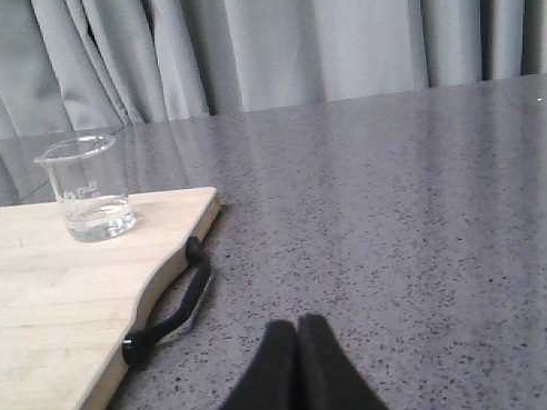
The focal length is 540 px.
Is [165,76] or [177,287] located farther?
[165,76]

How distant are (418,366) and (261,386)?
0.541 feet

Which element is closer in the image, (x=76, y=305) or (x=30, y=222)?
(x=76, y=305)

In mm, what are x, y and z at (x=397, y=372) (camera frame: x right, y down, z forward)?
(53, 71, 229)

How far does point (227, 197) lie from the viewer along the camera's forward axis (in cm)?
45.6

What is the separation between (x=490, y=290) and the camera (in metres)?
0.27

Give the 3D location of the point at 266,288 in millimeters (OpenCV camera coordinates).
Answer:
(-4, 47, 310)

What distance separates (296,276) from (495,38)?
519mm

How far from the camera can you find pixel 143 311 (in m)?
0.29

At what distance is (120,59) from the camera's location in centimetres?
73.8

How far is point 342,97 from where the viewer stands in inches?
29.16

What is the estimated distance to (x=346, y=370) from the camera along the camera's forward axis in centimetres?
8.9

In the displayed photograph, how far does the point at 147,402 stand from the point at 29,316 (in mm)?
97

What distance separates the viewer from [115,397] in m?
0.25

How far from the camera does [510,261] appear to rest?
293 mm

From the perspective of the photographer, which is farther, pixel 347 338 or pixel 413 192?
pixel 413 192

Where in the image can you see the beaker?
(87, 188)

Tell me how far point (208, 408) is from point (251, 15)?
56.8 cm
